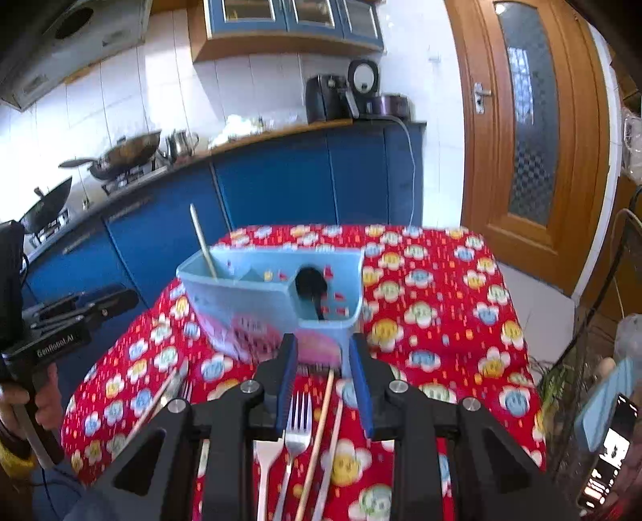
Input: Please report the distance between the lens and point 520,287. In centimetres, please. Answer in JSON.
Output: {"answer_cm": 103.3}
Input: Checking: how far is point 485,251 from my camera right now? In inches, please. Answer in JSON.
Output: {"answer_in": 14.3}
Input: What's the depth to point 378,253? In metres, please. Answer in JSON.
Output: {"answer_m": 0.398}
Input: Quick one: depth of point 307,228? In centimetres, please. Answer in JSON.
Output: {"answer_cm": 51.9}
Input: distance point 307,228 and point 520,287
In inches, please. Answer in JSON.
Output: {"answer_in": 49.1}
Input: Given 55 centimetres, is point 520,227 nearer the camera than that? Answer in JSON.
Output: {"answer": false}
